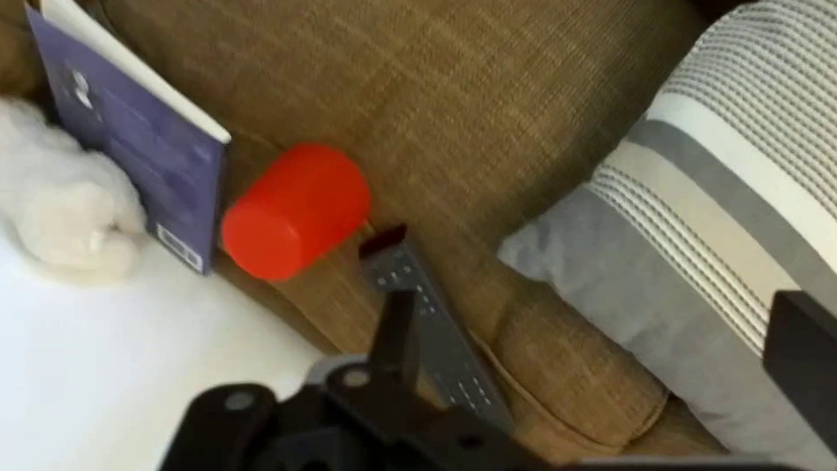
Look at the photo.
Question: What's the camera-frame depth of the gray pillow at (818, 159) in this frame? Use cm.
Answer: Roughly 42.5 centimeters

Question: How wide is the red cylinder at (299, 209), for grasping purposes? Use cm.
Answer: Roughly 6.6 centimeters

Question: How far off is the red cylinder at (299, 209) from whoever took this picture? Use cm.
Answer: Roughly 42.4 centimeters

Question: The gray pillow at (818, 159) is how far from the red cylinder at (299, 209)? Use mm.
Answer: Roughly 341 millimeters

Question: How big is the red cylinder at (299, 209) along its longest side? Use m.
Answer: Roughly 0.105 meters

